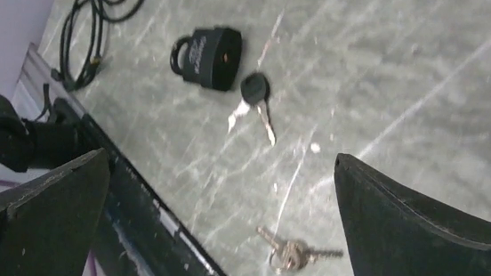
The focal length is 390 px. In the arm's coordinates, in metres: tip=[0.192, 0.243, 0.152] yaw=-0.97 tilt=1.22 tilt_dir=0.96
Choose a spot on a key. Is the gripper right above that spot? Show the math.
Key: at (254, 85)
Spot straight below the gripper: (380, 171)
Error right in the image ≈ -0.099 m
Error up in the image ≈ 0.074 m
Image right, in the arm's axes = (cos(yaw), sin(yaw)) = (cos(-0.97), sin(-0.97)) = (0.565, -0.825)
Image up, in the arm's axes = (-sin(yaw), cos(yaw)) = (0.825, 0.565)
Move = error right × image right + error up × image up = -0.099 × (0.565, -0.825) + 0.074 × (0.825, 0.565) = (0.005, 0.123) m
Goal = tip + move = (0.192, 0.243) + (0.005, 0.123) = (0.197, 0.366) m
Distance to move = √(0.005² + 0.123²) = 0.123 m
Lined up (within 0.02 m)? 0.123 ≥ 0.02, so no
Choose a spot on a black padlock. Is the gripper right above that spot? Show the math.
Black padlock: at (205, 55)
Spot straight below the gripper: (380, 171)
Error right in the image ≈ -0.136 m
Error up in the image ≈ 0.104 m
Image right, in the arm's axes = (cos(yaw), sin(yaw)) = (cos(-0.97), sin(-0.97)) = (0.565, -0.825)
Image up, in the arm's axes = (-sin(yaw), cos(yaw)) = (0.825, 0.565)
Move = error right × image right + error up × image up = -0.136 × (0.565, -0.825) + 0.104 × (0.825, 0.565) = (0.009, 0.171) m
Goal = tip + move = (0.192, 0.243) + (0.009, 0.171) = (0.201, 0.414) m
Distance to move = √(0.009² + 0.171²) = 0.171 m
Lined up (within 0.02 m)? 0.171 ≥ 0.02, so no
